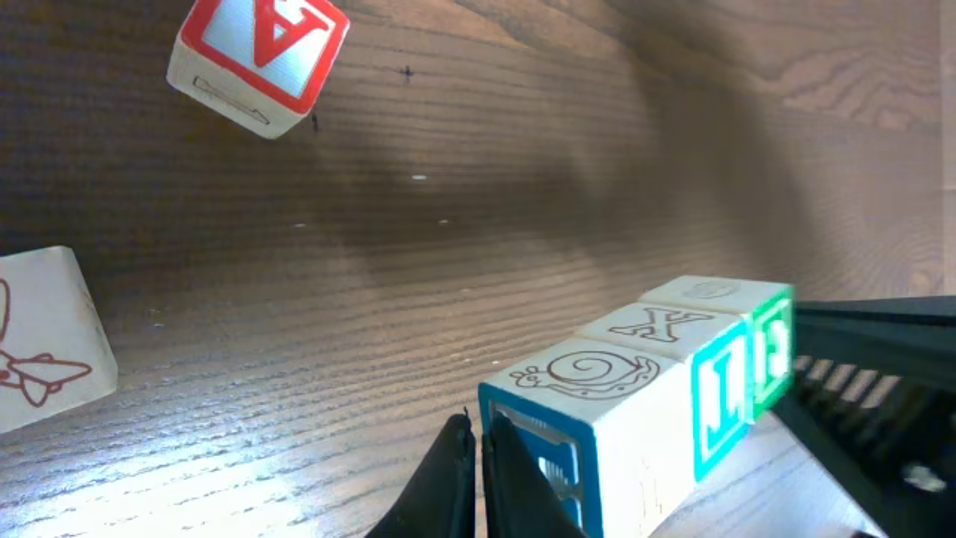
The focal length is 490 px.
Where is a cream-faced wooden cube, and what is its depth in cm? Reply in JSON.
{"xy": [57, 363], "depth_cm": 8.9}
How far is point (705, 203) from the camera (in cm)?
28.1
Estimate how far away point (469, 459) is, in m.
0.077
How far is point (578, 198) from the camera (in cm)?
21.6
